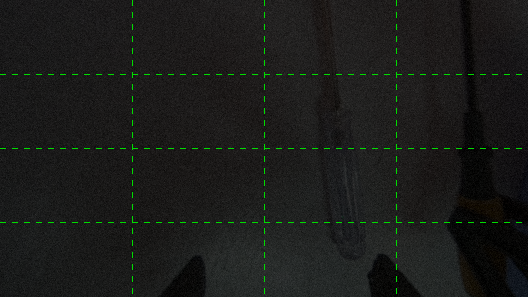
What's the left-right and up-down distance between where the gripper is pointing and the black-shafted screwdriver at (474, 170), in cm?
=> right 9.8 and up 0.7
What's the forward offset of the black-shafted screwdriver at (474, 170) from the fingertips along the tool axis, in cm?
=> 4.9
